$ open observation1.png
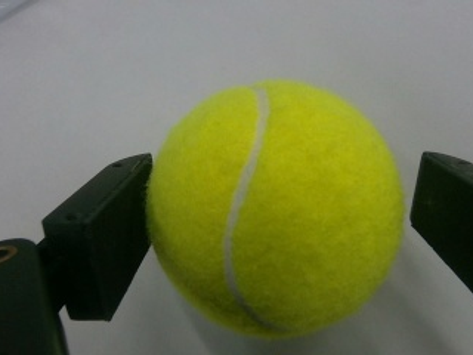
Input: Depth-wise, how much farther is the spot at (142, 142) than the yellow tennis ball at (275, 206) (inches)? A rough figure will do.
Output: 3 inches
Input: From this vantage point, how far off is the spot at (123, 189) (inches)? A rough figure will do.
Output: 3 inches
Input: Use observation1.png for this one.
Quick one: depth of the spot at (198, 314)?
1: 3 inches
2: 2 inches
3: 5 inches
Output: 3
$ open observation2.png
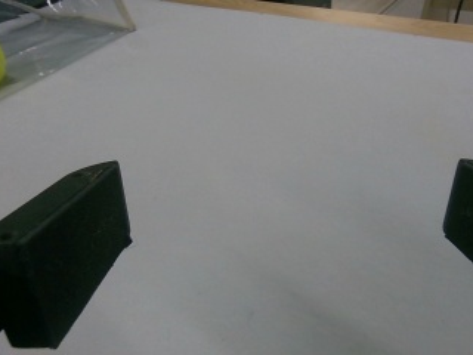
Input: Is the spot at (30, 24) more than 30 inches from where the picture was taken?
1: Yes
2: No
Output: 2
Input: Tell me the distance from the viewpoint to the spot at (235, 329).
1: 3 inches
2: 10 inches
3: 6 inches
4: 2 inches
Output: 3
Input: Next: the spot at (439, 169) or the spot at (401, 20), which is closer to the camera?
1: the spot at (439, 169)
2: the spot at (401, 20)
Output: 1
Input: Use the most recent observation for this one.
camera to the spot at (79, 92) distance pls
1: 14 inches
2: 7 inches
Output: 1
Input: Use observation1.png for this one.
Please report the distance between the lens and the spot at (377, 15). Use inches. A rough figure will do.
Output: 6 inches
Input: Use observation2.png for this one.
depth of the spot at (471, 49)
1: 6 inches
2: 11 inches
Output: 2
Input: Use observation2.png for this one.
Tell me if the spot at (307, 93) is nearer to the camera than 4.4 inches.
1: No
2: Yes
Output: 1
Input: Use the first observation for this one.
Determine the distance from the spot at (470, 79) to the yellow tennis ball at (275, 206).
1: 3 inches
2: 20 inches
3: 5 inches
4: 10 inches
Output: 3
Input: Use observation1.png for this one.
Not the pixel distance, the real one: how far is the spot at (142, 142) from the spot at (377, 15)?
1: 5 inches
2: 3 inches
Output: 1
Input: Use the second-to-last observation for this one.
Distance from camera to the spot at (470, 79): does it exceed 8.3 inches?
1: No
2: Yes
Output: 1
